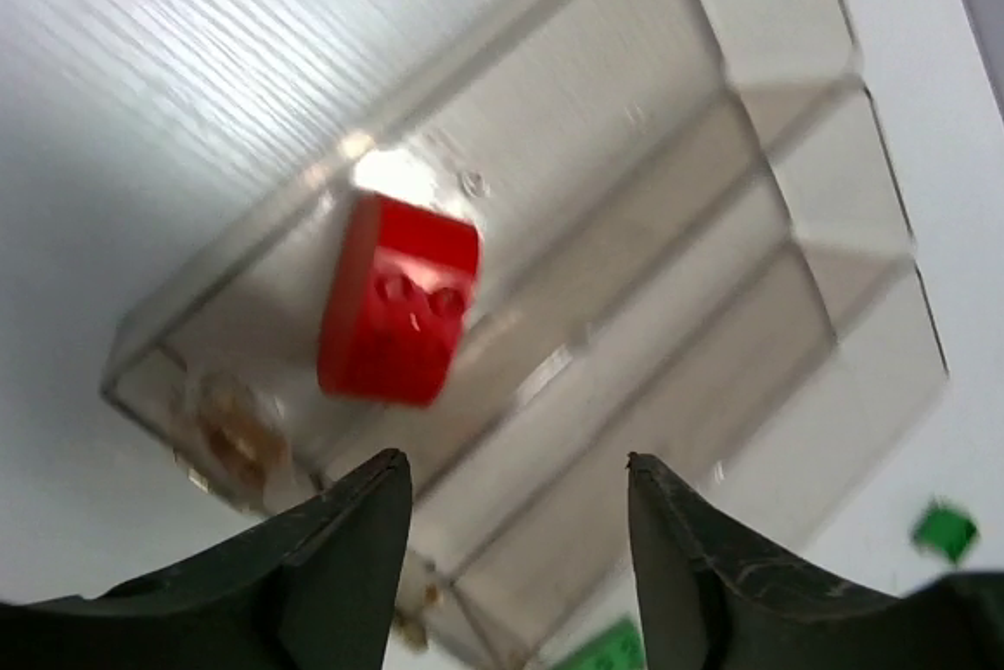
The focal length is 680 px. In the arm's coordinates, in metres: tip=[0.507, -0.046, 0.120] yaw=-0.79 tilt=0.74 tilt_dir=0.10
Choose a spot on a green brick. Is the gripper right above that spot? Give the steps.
Green brick: pixel (947, 532)
Where the gripper would land: (420, 389)
Gap right in the picture ≈ 0.358 m
Gap up in the picture ≈ -0.169 m
Picture right, in the arm's axes = (cos(yaw), sin(yaw)) = (cos(-0.79), sin(-0.79)) = (0.704, -0.710)
Picture up, in the arm's axes = (-sin(yaw), cos(yaw)) = (0.710, 0.704)
Move = gap right · picture right + gap up · picture up = 0.358 · (0.704, -0.710) + (-0.169) · (0.710, 0.704) = (0.132, -0.373) m
Target = tip + move = (0.507, -0.046) + (0.132, -0.373) = (0.639, -0.419) m
Length of the move = √(0.132² + (-0.373)²) = 0.396 m
Lined up (within 0.02 m)? 0.396 ≥ 0.02, so no
